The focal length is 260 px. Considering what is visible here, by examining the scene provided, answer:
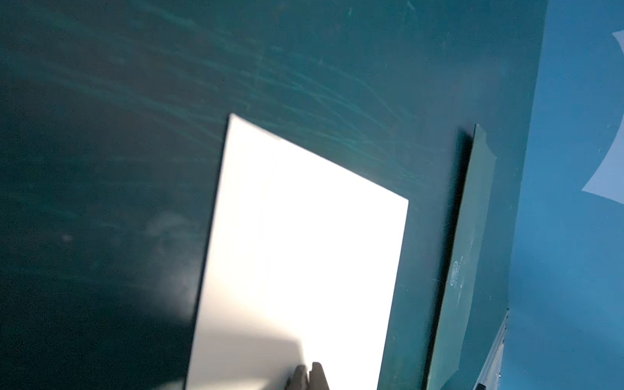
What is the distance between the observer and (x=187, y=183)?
0.199 feet

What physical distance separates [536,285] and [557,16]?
40.9 centimetres

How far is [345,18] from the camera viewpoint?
9.3 cm

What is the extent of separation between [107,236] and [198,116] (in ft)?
0.100

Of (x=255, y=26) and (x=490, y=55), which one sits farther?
(x=490, y=55)

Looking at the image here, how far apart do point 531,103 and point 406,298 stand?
0.388 m

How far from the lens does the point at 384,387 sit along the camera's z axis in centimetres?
15.0

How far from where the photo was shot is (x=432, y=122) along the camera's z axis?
152mm

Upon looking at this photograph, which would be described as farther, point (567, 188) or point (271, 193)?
point (567, 188)

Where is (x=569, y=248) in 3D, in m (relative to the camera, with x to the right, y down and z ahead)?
(0.435, 0.086, 0.438)

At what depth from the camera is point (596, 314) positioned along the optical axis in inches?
17.44

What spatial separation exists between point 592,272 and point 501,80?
413 millimetres

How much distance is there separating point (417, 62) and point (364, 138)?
0.181ft

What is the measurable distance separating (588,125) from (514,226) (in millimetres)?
166

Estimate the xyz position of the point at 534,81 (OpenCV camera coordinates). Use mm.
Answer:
(310, -147, 379)

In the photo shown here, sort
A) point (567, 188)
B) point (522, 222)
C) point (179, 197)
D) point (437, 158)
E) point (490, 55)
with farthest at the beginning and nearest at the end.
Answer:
1. point (522, 222)
2. point (567, 188)
3. point (490, 55)
4. point (437, 158)
5. point (179, 197)

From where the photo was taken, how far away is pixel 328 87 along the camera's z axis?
0.297 feet

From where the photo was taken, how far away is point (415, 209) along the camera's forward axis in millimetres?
149

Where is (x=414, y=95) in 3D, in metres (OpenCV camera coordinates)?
(0.051, -0.045, 0.134)

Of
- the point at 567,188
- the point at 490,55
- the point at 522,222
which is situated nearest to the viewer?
the point at 490,55

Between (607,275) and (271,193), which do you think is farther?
(607,275)

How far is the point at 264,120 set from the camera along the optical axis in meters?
0.074

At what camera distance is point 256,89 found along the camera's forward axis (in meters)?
0.071
